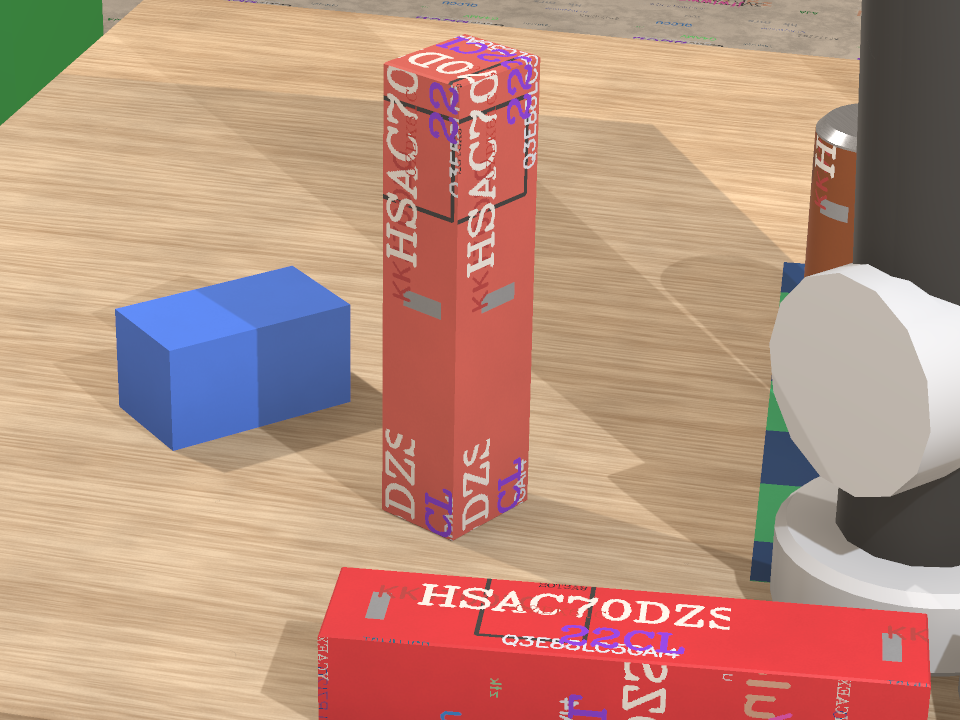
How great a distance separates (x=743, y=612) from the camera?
3.117ft

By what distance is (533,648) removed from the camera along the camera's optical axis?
926mm

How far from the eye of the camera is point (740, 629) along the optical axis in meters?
0.940

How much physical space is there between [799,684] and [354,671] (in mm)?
154

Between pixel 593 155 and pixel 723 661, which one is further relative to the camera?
pixel 593 155

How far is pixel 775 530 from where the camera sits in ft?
3.332

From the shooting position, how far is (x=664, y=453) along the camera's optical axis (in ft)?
3.734

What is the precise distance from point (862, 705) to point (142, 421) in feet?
1.224

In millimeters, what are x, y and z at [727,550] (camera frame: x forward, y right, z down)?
(1064, 98, 76)

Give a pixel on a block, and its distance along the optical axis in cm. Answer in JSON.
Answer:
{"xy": [233, 356], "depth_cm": 113.1}

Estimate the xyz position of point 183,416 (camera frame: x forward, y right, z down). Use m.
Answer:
(1.128, -0.125, 0.024)

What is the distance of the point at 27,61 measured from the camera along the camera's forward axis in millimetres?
2039

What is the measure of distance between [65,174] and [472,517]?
1.418 ft

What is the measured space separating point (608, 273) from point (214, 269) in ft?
0.628

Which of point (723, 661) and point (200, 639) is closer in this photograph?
point (723, 661)

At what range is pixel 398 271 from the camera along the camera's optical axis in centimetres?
103.6

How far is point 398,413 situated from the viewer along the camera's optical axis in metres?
1.063

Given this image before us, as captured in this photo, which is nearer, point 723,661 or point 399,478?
point 723,661
